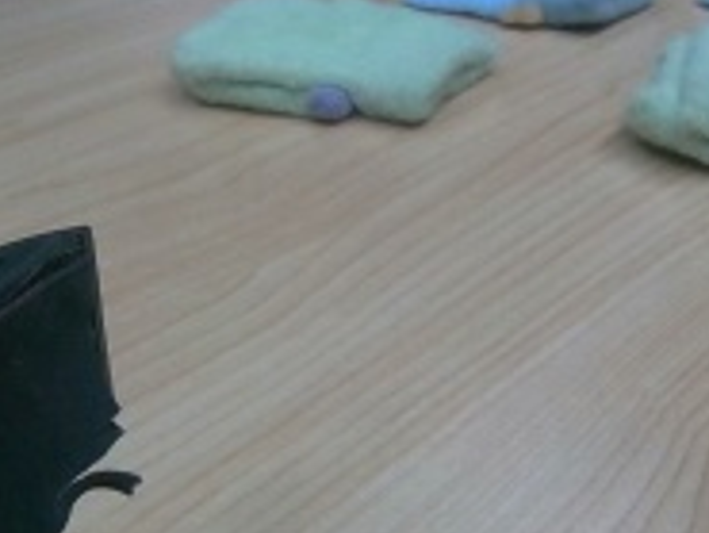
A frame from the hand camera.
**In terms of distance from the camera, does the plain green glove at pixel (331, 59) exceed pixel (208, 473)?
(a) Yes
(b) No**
a

